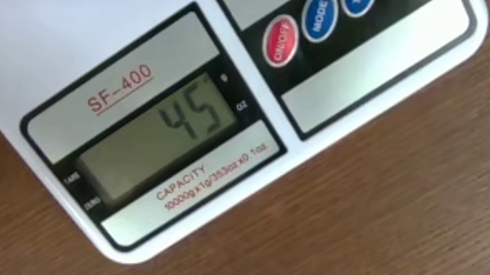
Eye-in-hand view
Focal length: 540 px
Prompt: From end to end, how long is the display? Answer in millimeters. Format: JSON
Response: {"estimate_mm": 51}

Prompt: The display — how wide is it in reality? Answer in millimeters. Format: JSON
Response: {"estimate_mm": 18}

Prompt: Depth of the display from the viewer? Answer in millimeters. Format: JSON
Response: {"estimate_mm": 176}

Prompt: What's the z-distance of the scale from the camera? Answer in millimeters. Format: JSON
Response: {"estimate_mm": 167}

